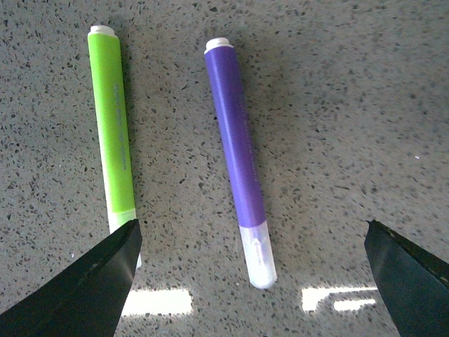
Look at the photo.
Q1. Any idea how wide the purple pen is?
a. 0.025 m
b. 0.014 m
A1. b

Q2. depth of the purple pen
a. 0.296 m
b. 0.064 m
c. 0.138 m
A2. c

Q3. From end to end, how long is the purple pen?
a. 0.134 m
b. 0.094 m
A3. a

